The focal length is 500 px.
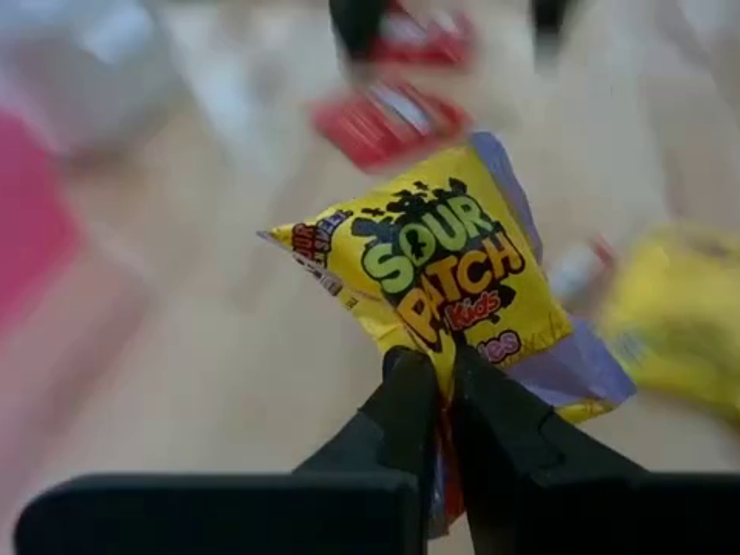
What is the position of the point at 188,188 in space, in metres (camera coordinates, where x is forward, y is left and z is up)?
(0.288, 0.102, 0.050)

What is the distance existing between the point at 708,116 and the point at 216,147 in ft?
0.928

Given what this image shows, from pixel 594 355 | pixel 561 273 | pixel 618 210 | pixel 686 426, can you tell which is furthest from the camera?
pixel 618 210

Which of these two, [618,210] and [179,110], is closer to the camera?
[618,210]

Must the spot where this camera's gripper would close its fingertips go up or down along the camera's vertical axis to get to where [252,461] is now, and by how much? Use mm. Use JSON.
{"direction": "down", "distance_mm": 42}

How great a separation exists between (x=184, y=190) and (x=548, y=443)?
0.267 m

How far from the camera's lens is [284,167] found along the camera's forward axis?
0.288 meters

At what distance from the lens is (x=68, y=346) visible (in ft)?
0.718

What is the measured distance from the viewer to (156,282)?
0.237 metres

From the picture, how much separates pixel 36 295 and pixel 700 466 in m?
0.282

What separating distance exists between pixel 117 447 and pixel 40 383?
5.4 cm

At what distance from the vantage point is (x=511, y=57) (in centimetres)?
33.7

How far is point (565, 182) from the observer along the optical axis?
0.240 metres

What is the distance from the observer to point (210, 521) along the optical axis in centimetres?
3.6

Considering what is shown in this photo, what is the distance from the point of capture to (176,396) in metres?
0.191

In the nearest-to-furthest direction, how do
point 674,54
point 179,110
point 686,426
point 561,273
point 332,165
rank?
point 686,426
point 561,273
point 332,165
point 674,54
point 179,110

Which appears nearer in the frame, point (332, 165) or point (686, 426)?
point (686, 426)

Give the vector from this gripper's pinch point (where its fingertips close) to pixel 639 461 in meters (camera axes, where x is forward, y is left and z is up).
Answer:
(0.038, -0.066, -0.036)

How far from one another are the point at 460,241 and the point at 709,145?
0.697ft

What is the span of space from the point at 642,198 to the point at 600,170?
0.027 m

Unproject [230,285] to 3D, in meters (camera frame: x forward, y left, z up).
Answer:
(0.228, 0.062, -0.004)

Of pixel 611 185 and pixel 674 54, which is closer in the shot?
pixel 611 185

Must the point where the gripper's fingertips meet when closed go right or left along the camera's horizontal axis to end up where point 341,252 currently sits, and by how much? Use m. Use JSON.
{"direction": "left", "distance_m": 0.021}

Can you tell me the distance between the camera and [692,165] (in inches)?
9.21

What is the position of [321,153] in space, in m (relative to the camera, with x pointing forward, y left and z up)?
(0.291, 0.028, 0.072)

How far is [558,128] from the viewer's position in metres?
0.272

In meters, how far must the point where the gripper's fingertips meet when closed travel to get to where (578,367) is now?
0.032
